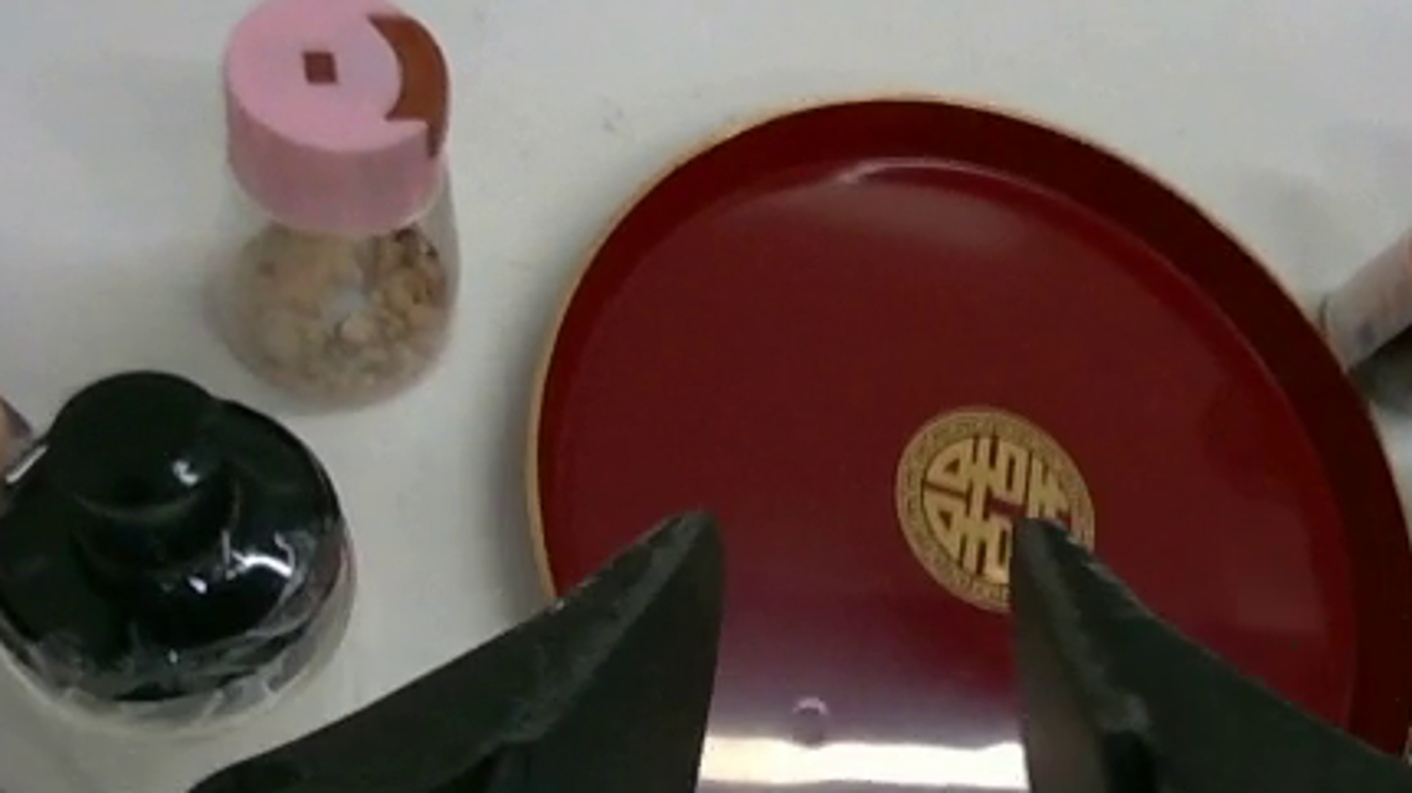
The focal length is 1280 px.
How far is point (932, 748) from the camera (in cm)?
37.1
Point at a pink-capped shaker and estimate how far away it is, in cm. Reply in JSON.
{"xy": [339, 290], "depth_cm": 31.6}
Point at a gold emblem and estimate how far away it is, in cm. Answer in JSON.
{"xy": [977, 470], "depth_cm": 42.0}
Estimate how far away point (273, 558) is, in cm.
22.4
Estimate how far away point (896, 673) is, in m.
0.377
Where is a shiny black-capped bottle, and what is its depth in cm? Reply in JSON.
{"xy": [162, 548], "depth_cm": 20.7}
